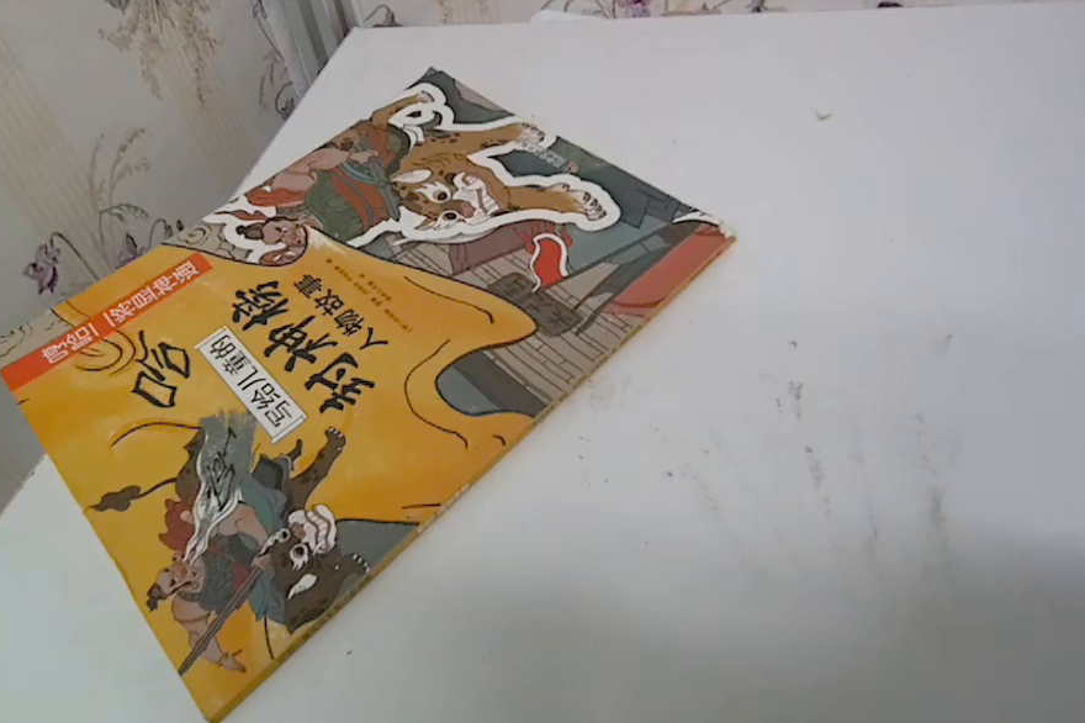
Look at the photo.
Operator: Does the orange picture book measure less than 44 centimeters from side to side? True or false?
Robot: True
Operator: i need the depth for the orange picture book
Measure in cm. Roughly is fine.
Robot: 30 centimeters
